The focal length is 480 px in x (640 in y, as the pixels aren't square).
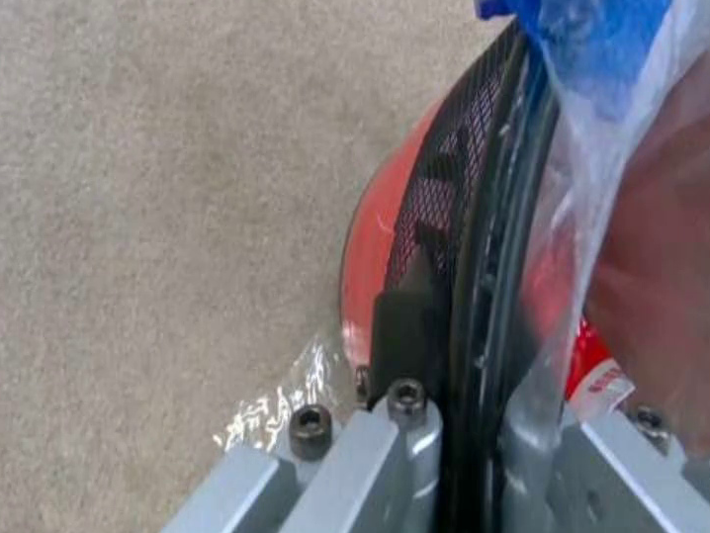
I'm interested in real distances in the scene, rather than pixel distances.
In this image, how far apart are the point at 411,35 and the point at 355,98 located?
0.261 ft

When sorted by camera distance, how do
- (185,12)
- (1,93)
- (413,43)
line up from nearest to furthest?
(1,93) < (185,12) < (413,43)

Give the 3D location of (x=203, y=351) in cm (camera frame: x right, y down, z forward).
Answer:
(-10.9, 4.7, 36.2)

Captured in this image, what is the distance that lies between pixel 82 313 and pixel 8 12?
18.2 cm

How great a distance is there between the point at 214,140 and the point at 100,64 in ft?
0.306

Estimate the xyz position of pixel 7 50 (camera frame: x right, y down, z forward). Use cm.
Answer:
(-25.2, -11.8, 37.8)

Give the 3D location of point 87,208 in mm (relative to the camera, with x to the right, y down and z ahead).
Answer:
(-191, -31, 365)

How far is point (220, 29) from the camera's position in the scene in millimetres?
412

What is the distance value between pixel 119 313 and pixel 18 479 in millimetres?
97

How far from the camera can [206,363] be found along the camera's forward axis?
1.184ft

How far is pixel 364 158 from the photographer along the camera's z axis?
0.416 m

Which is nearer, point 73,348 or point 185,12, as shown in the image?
point 73,348

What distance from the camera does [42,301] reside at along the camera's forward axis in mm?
349

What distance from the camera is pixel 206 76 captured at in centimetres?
40.1

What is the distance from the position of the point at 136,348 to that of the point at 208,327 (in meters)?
0.048

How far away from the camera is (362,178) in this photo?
412 millimetres

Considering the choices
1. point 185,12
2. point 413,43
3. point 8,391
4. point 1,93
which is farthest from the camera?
point 413,43

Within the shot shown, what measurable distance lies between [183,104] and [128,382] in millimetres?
164

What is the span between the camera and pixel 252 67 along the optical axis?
41.1cm

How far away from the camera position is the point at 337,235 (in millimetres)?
399

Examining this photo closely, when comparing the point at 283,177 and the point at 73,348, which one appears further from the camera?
the point at 283,177

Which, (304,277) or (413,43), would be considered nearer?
(304,277)

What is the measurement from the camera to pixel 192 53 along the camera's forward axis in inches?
15.88
